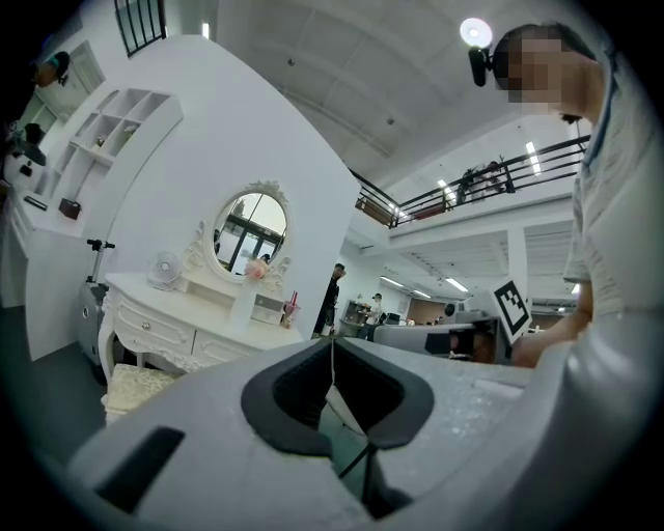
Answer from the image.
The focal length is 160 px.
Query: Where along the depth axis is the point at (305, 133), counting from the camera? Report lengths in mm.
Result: 1096 millimeters
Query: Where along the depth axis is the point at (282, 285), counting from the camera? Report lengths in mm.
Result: 991 millimeters
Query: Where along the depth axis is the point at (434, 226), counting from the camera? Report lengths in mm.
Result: 2476 millimeters
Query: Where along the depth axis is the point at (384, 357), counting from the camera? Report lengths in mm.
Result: 73 millimeters
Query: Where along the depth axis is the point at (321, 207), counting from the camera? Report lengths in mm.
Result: 1143 millimeters
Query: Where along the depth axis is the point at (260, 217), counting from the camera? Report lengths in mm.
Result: 990 millimeters
